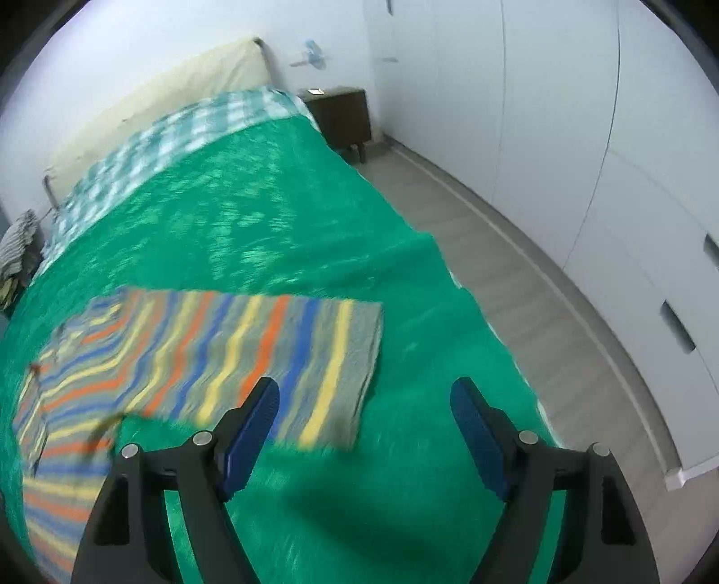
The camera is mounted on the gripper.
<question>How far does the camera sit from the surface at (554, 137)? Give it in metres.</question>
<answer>0.536 metres.</answer>
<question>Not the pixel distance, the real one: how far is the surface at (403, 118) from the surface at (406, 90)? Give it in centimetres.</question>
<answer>18.6 centimetres.</answer>
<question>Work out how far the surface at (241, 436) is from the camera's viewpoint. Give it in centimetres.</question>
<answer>7.2 centimetres.</answer>
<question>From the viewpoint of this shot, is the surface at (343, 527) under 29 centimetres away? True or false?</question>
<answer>True.</answer>
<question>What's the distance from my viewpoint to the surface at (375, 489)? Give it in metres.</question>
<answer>0.133 metres.</answer>
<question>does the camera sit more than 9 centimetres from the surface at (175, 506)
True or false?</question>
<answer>True.</answer>
